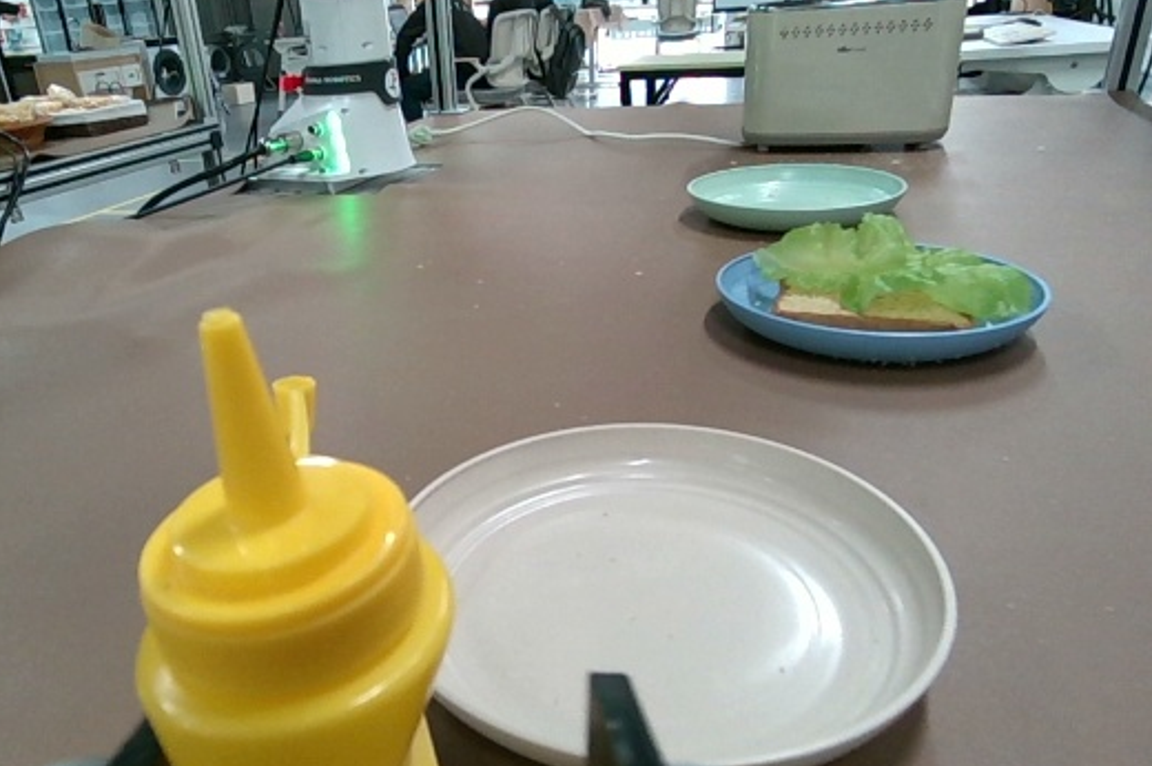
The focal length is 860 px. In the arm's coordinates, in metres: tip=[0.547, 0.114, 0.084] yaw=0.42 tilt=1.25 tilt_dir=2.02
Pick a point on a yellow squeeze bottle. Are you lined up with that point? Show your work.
Yellow squeeze bottle: pixel (309, 682)
Going straight down, the gripper lands: below the image
Error right in the image: about -0.004 m
Error up in the image: about -0.042 m, after correcting for the viewing angle (in raw pixels, the point is above the landing spot)
Image right, in the arm's axes = (cos(yaw), sin(yaw)) = (cos(0.42), sin(0.42)) = (0.913, 0.408)
Image up, in the arm's axes = (-sin(yaw), cos(yaw)) = (-0.408, 0.913)
Move = error right * image right + error up * image up = -0.004 * (0.913, 0.408) + (-0.042) * (-0.408, 0.913) = (0.013, -0.040) m
Goal = tip + move = (0.547, 0.114) + (0.013, -0.040) = (0.560, 0.074) m
Length of the move = sqrt(0.013^2 + (-0.040)^2) = 0.042 m
Lined up (within 0.02 m)? 0.042 >= 0.02, so no
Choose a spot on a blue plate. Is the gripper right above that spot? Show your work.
Blue plate: pixel (882, 344)
Going straight down, the gripper lands: below the image
Error right in the image: about 0.243 m
Error up in the image: about 0.321 m
Image right, in the arm's axes = (cos(yaw), sin(yaw)) = (cos(0.42), sin(0.42)) = (0.913, 0.408)
Image up, in the arm's axes = (-sin(yaw), cos(yaw)) = (-0.408, 0.913)
Move = error right * image right + error up * image up = 0.243 * (0.913, 0.408) + 0.321 * (-0.408, 0.913) = (0.091, 0.392) m
Goal = tip + move = (0.547, 0.114) + (0.091, 0.392) = (0.638, 0.506) m
Length of the move = sqrt(0.091^2 + 0.392^2) = 0.402 m
Lined up (within 0.02 m)? 0.402 >= 0.02, so no
